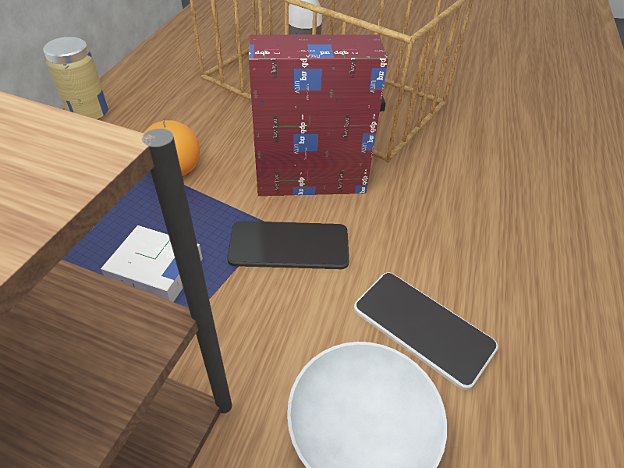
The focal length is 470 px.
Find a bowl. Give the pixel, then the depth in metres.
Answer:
[366,410], 0.461 metres

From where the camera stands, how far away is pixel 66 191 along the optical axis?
201mm

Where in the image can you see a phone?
[427, 330]

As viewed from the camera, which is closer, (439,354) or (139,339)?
(139,339)

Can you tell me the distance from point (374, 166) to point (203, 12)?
630 mm

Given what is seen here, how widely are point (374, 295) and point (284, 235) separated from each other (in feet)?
0.461

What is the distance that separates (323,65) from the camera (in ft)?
1.731

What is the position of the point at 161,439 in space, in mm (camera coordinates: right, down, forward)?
(-137, 186, 428)

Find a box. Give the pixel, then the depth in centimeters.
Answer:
(315,111), 57.1 centimeters

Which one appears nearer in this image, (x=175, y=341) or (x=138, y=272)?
(x=175, y=341)

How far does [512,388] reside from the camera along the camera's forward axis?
48.6 cm

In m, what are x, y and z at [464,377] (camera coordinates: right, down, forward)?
(0.156, 0.147, 0.483)

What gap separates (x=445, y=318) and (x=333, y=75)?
0.993 ft

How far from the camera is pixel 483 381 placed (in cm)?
49.1

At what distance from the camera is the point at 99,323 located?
1.090 feet

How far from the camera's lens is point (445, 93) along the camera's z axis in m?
0.823

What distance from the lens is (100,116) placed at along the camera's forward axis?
76.9 cm

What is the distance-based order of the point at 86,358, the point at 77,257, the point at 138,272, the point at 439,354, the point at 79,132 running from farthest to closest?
the point at 77,257 > the point at 138,272 > the point at 439,354 > the point at 86,358 > the point at 79,132

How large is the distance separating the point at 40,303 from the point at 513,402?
438mm

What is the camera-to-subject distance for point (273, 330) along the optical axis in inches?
20.56
